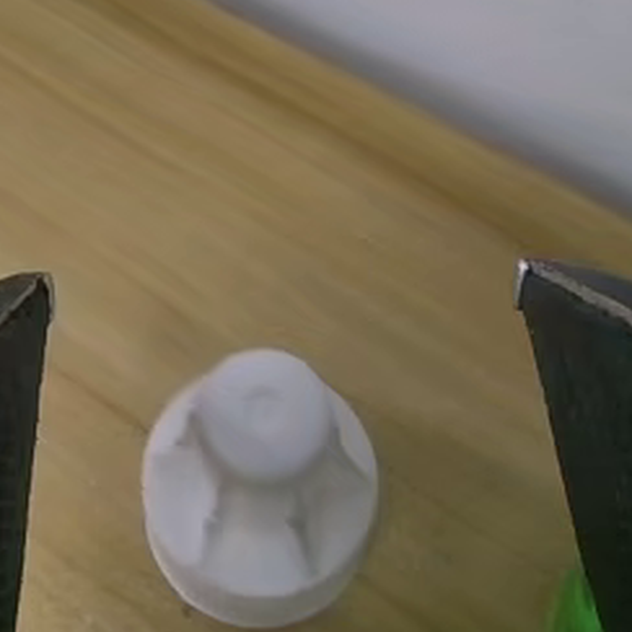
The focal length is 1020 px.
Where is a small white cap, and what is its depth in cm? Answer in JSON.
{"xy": [262, 488], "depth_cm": 13.9}
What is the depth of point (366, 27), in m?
0.24
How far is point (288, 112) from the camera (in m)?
0.21
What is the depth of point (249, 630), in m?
0.15
